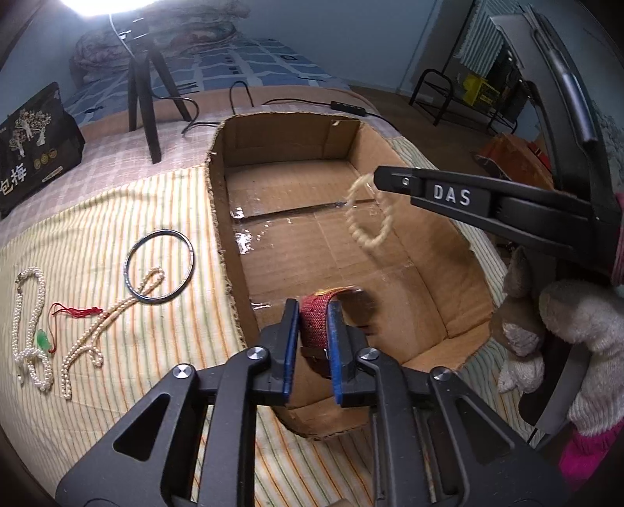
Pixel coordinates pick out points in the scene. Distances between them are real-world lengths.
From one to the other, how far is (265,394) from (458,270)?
0.590ft

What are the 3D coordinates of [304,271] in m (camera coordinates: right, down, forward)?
(-0.007, 0.020, 0.195)

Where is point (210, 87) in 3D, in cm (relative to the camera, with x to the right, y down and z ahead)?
(-23.3, -36.0, 42.3)

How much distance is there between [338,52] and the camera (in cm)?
127.9

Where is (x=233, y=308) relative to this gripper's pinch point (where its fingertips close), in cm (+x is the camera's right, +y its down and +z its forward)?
(-3.8, -0.5, -2.1)

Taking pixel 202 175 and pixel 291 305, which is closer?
pixel 291 305

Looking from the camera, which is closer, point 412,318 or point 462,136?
point 412,318

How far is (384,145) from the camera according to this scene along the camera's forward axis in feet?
0.762

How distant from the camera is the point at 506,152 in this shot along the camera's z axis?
40.29 inches

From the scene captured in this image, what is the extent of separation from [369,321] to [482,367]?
14.0cm

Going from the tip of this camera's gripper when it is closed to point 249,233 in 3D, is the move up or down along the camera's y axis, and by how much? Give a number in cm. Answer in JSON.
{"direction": "up", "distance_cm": 4.6}

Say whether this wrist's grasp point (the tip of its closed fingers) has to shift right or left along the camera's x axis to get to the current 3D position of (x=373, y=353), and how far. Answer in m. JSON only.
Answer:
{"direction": "right", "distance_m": 0.022}

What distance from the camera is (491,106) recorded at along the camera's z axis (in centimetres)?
143.4

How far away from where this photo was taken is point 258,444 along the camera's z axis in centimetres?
11.9

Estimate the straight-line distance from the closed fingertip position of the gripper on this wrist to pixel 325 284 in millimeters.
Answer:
62

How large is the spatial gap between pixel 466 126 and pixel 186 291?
7.861 feet

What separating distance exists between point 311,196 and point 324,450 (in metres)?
0.226

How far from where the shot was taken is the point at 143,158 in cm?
24.5

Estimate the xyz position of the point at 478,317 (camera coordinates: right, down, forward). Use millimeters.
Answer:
(132, 57, 153)

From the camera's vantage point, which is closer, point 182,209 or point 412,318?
point 412,318

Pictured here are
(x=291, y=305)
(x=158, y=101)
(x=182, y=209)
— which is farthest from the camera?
(x=158, y=101)

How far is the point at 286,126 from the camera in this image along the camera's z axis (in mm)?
234

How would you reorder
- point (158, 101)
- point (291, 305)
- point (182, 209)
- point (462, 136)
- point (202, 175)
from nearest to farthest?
1. point (291, 305)
2. point (182, 209)
3. point (202, 175)
4. point (158, 101)
5. point (462, 136)

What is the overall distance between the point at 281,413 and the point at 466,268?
171 millimetres

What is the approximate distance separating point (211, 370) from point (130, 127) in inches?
16.04

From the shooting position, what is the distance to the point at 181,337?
148mm

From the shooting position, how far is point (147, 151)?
254mm
